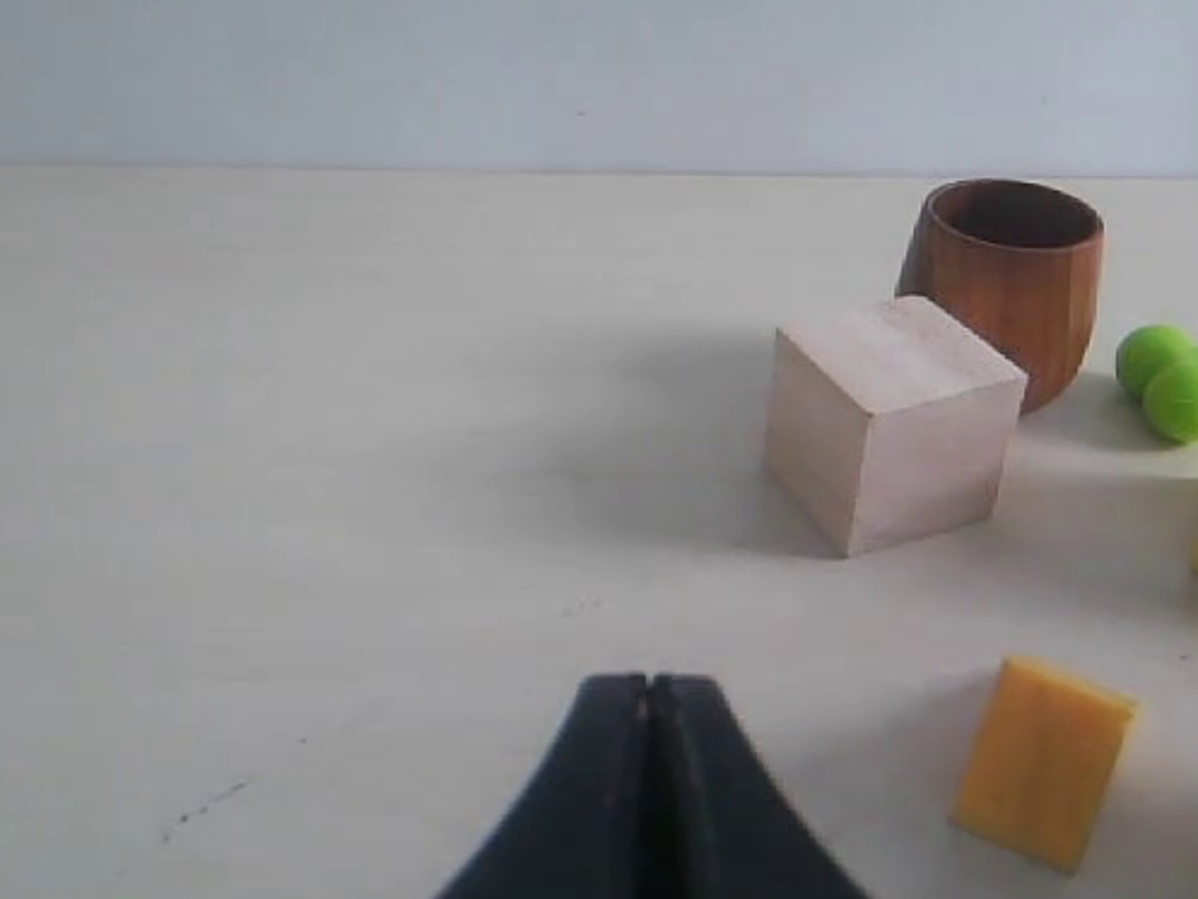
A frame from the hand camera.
Q1. Give me the depth of the cheese wedge.
a) 7.0 inches
b) 11.8 inches
c) 19.9 inches
d) 33.3 inches
A1. b) 11.8 inches

